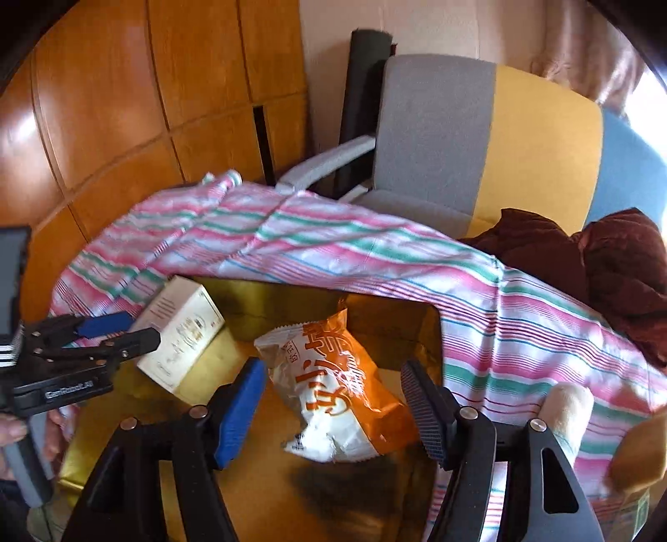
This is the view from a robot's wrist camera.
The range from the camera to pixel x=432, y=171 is 0.72 m.
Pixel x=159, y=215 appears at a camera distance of 0.47 m.
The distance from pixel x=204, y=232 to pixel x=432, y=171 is 0.70 m.
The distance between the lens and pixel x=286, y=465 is 0.16 m.
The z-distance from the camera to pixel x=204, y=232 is 0.38 m.
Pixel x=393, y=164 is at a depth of 0.78 m.
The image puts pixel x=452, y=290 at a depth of 0.25 m.
